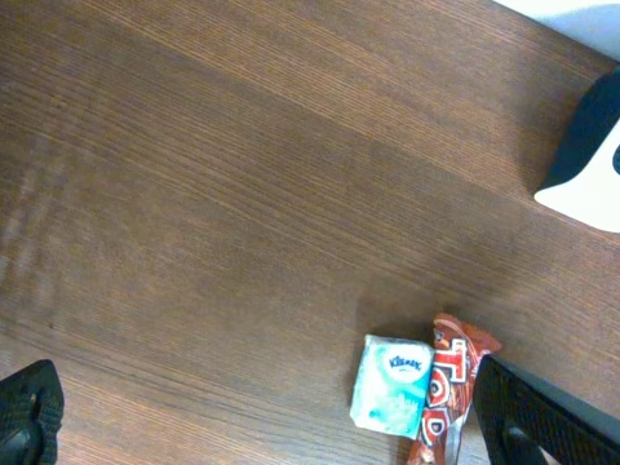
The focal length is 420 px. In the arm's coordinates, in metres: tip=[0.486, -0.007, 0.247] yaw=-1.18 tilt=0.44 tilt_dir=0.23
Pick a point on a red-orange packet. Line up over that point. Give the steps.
Red-orange packet: at (464, 342)
Spot straight below the gripper: (246, 268)
Error right in the picture ≈ 0.174 m
Error up in the picture ≈ -0.058 m
Picture right, in the arm's axes = (cos(yaw), sin(yaw)) = (cos(-1.18), sin(-1.18)) = (0.381, -0.925)
Picture up, in the arm's axes = (-sin(yaw), cos(yaw)) = (0.925, 0.381)
Move = error right * picture right + error up * picture up = 0.174 * (0.381, -0.925) + (-0.058) * (0.925, 0.381) = (0.013, -0.183) m
Target = tip + move = (0.486, -0.007) + (0.013, -0.183) = (0.499, -0.190) m
Length of the move = sqrt(0.013^2 + (-0.183)^2) = 0.183 m
Lined up before moving (within 0.02 m)? 0.183 >= 0.02, so no
